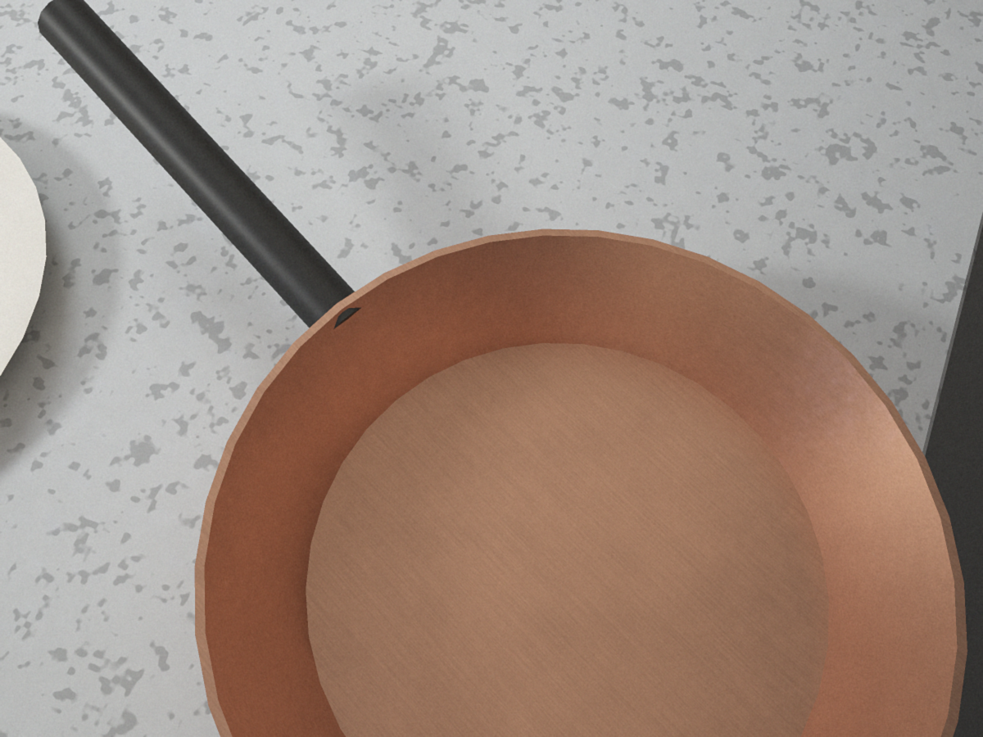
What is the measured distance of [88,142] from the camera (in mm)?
400

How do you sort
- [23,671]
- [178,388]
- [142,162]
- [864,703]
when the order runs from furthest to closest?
[142,162], [178,388], [23,671], [864,703]

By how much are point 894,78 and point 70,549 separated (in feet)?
1.384

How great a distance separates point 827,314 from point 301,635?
0.245 m

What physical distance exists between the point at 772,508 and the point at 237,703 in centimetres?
19.7

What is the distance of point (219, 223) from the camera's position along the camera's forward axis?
32.3 centimetres

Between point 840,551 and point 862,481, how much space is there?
0.027m

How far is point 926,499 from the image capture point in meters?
0.284

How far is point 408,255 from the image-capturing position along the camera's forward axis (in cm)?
37.5

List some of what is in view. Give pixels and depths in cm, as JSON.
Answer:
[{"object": "pan", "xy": [550, 491], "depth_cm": 32.5}]

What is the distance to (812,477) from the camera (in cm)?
32.1

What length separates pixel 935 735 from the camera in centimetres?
25.2

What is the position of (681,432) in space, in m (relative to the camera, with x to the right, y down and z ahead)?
(0.074, 0.025, 0.336)

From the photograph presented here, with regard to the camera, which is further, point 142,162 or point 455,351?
point 142,162

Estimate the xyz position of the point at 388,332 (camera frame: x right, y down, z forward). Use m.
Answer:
(-0.039, -0.013, 0.326)

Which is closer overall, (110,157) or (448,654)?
(448,654)

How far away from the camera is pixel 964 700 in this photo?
593mm

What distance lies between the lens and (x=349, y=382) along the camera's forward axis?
12.71 inches
